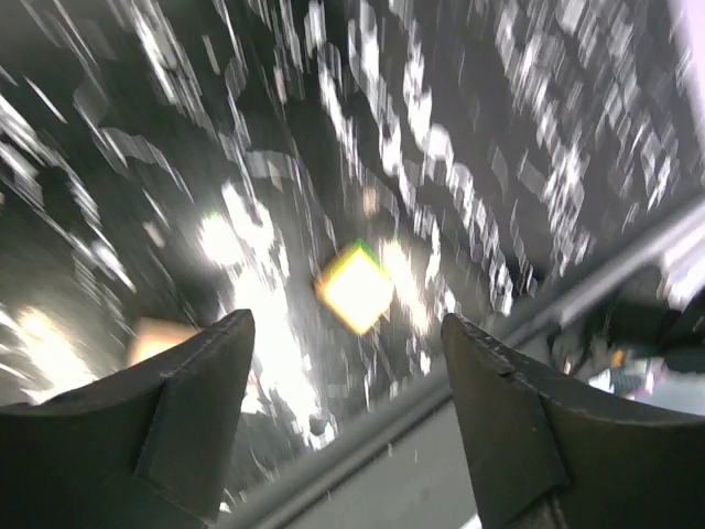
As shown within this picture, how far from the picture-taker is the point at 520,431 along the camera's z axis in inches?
3.37

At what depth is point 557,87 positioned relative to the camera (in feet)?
1.406

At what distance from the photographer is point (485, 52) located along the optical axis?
38.6 cm

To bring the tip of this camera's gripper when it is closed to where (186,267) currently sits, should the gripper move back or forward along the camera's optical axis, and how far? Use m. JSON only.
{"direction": "forward", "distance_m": 0.138}

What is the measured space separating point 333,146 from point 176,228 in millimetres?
130

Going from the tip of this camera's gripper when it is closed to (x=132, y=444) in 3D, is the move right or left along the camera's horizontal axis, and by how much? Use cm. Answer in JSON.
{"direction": "left", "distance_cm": 3.4}

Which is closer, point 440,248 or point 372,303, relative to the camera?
point 372,303

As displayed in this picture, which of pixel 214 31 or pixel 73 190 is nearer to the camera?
pixel 73 190

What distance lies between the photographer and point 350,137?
33.4cm

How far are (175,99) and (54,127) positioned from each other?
7.2cm

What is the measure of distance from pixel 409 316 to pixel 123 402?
1.017 ft

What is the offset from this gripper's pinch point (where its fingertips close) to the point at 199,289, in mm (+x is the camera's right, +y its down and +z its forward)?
(-103, -5, 143)

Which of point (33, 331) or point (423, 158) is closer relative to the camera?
point (33, 331)

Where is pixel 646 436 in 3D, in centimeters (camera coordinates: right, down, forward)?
(3.4, 2.0, 5.0)

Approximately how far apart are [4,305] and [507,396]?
0.281m

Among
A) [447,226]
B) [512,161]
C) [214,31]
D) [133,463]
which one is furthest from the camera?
[512,161]

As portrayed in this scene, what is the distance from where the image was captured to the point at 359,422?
352mm

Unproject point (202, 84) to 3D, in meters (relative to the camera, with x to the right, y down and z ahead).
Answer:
(-0.102, -0.123, 0.285)

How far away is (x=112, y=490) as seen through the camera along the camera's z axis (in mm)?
65

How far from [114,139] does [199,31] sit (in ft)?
0.302

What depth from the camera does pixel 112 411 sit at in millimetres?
63

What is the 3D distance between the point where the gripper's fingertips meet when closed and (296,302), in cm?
17.8

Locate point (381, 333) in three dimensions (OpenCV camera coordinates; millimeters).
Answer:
(23, 54, 356)

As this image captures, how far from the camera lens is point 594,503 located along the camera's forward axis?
63 mm

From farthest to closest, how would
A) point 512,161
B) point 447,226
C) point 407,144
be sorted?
point 512,161, point 447,226, point 407,144

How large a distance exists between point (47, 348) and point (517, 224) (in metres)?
0.388

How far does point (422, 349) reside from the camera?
0.374 meters
